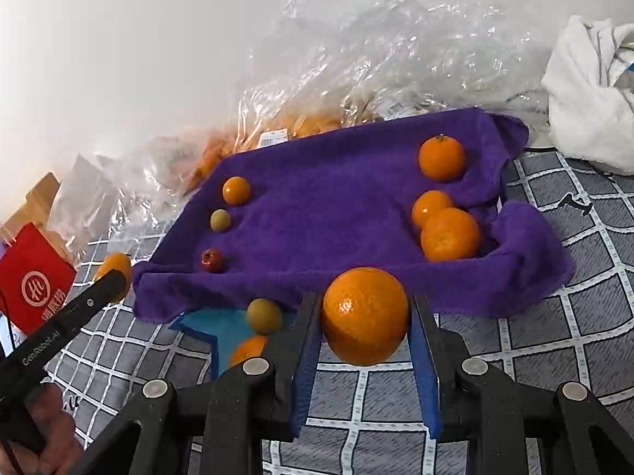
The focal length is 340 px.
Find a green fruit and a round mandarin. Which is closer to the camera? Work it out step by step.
Green fruit: at (264, 316), depth ≈ 22.5 cm
Round mandarin: at (365, 317), depth ≈ 10.1 cm
Comparison: 10.1 < 22.5
Answer: round mandarin
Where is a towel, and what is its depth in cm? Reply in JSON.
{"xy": [326, 196], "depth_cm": 33.9}
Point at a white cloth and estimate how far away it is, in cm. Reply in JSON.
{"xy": [610, 103], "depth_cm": 21.0}
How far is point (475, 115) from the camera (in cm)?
31.6
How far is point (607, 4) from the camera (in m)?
0.332
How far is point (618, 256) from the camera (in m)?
0.173
